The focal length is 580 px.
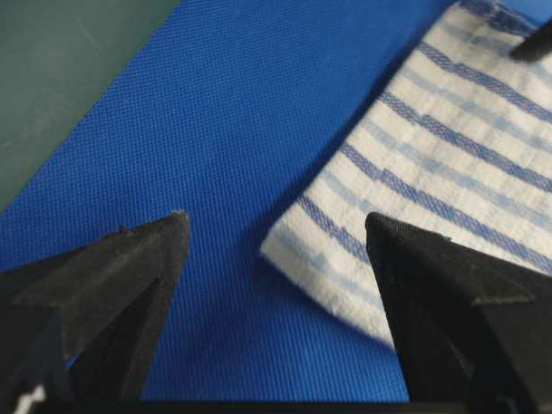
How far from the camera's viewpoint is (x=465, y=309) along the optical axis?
9.6 cm

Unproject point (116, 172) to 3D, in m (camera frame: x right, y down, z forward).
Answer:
(-0.056, -0.012, 0.204)

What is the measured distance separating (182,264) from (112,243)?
0.034m

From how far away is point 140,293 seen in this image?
140 mm

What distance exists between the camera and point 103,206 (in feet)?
0.654

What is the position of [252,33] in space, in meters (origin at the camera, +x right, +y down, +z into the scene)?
(-0.009, -0.068, 0.224)

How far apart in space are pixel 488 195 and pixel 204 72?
113mm

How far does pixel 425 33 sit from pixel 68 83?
138 mm

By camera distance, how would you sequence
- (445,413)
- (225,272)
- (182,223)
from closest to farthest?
(445,413) < (182,223) < (225,272)

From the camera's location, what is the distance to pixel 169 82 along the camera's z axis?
0.216 m

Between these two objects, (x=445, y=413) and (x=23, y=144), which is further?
(x=23, y=144)

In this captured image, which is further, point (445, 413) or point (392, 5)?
point (392, 5)

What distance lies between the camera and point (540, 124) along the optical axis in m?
0.211

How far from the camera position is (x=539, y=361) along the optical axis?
88mm

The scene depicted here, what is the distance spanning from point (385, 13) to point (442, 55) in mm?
29

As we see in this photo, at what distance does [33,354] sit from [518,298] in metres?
0.078

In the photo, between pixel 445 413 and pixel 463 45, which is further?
pixel 463 45

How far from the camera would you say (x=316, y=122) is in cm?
21.1

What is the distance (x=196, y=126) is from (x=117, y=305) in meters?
0.109

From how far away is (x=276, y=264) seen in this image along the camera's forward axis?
18.8cm

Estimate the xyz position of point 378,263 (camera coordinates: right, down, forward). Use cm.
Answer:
(2.7, 1.5, 15.3)

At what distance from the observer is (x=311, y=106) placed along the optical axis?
0.214m

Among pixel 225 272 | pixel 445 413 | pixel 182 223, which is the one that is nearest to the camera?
pixel 445 413
